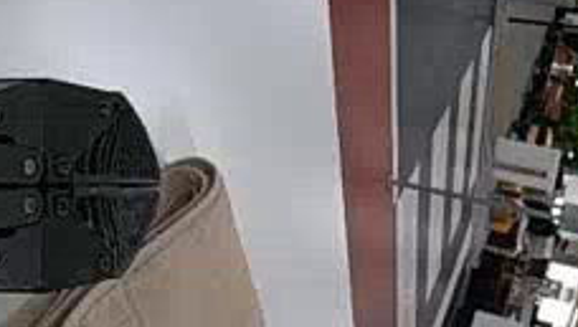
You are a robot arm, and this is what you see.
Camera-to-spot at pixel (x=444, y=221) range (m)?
5.88

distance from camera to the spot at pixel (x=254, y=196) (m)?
0.49

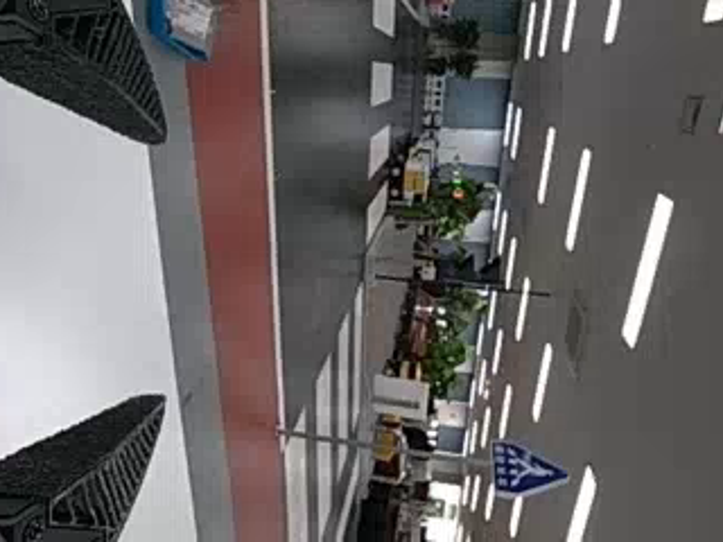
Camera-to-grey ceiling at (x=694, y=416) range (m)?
3.07

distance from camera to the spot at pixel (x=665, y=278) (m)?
3.61

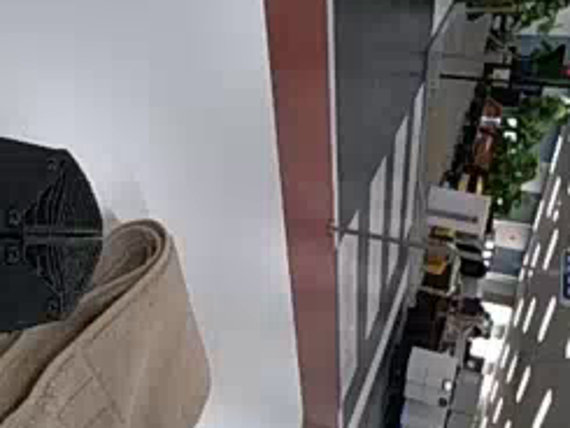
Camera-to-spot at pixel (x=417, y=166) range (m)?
7.03

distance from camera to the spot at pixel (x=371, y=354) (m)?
6.40

